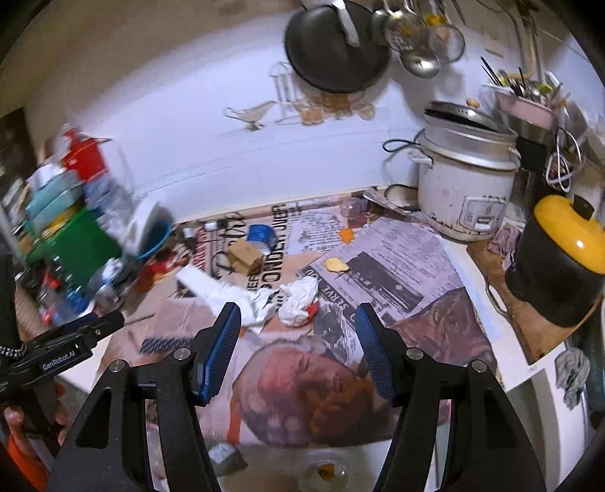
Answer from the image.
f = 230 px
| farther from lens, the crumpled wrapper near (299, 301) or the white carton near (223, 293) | the white carton |
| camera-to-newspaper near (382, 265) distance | 42.1 centimeters |
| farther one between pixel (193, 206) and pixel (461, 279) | pixel (193, 206) |
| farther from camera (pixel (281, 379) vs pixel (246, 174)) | pixel (246, 174) |
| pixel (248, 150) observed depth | 52.9 centimeters |
